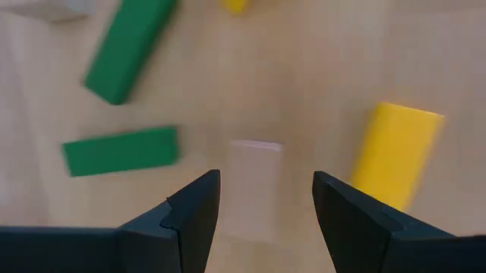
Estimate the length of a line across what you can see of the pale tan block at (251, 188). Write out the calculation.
Real span: about 7.8 cm
Edge pixels: (246, 239), (256, 140)
Span in pixels = sqrt((256 - 246)^2 + (239 - 140)^2) = 100 px
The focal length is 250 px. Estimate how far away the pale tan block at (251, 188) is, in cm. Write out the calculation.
Depth = focal length * real span / span in pixels = 250 * 7.8 / 100 = 19.5 cm
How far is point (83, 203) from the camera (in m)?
0.20
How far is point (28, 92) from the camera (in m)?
0.19
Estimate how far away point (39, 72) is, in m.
0.19
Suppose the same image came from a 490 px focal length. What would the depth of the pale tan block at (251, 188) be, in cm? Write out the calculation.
Depth = focal length * real span / span in pixels = 490 * 7.8 / 100 = 38.2 cm
